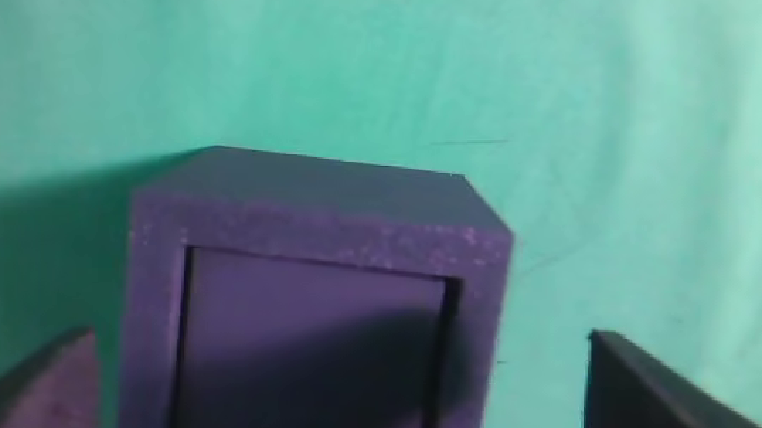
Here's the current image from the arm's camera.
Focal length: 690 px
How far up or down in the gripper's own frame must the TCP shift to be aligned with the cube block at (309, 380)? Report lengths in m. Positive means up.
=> -0.039
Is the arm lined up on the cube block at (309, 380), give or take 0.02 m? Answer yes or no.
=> No.
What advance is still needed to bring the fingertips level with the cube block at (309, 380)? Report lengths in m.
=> 0.031
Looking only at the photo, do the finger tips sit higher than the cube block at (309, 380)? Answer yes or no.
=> Yes.
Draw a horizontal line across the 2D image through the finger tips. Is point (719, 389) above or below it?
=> Below.
